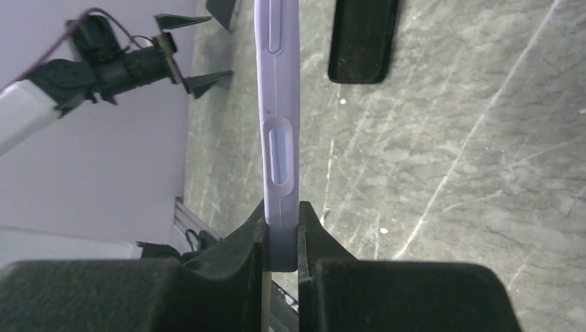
the spot at pixel 66,185 distance to camera - 26 inches
the spot at pixel 536,322 observed depth - 8 inches
depth separation the spot at pixel 373,292 to the spot at pixel 247,244 - 2 inches
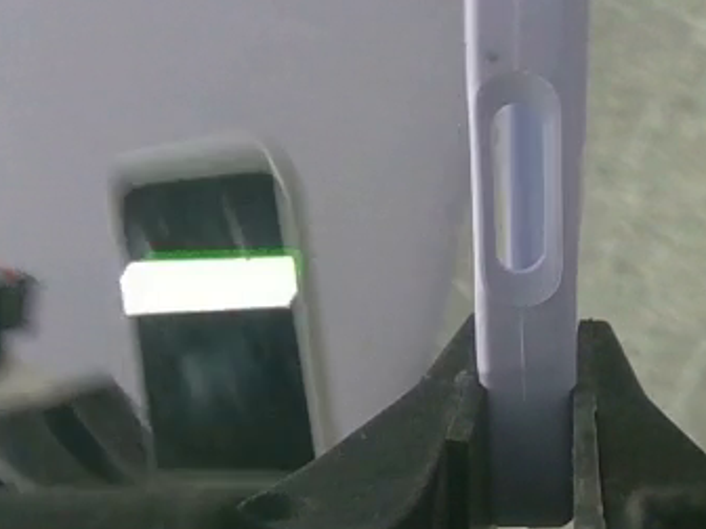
the spot at pixel 288,43 distance to camera - 30 inches
the spot at pixel 141,219 observed depth - 11 inches
depth separation the spot at pixel 221,334 to the spot at pixel 99,271 - 19 inches
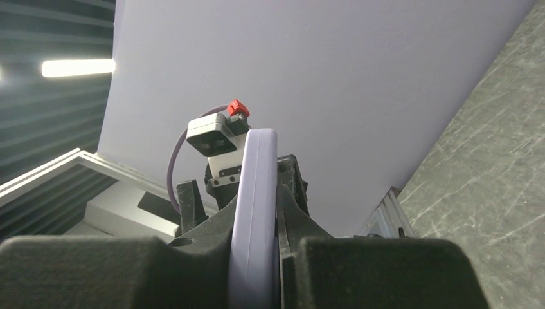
the spot at pixel 392,147 distance to camera - 30 inches
the spot at pixel 151,198 observed depth - 39 inches
depth separation the spot at pixel 209,20 to the spot at pixel 150,224 - 100 inches
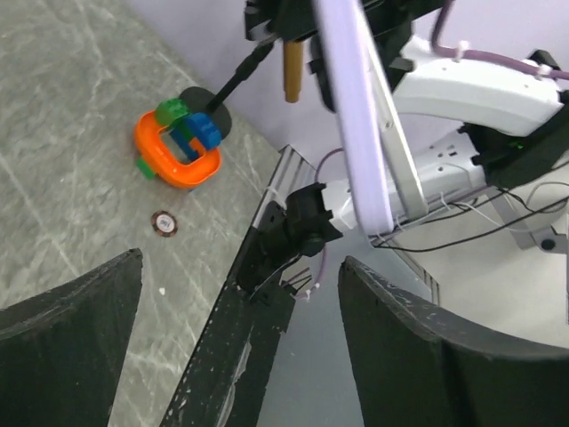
the spot at pixel 111,21 distance to camera - 25 inches
the spot at pixel 140,378 observed depth - 16 inches
depth separation the spot at pixel 56,397 to the spot at pixel 536,93 - 12 inches
